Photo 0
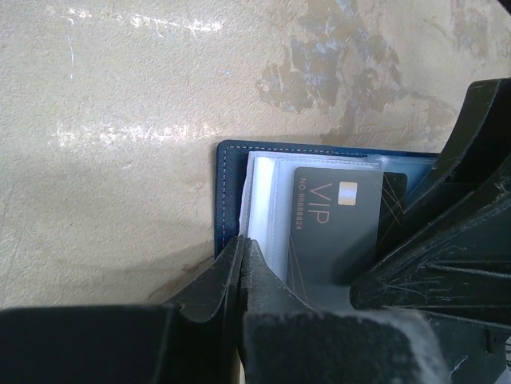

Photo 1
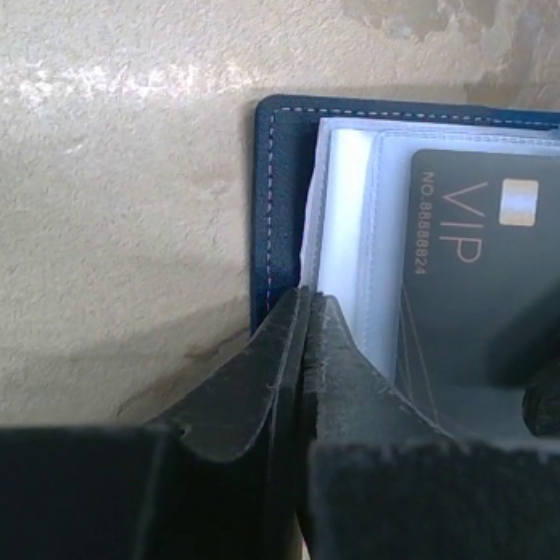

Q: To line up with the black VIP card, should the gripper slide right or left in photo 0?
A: right
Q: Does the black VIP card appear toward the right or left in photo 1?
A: right
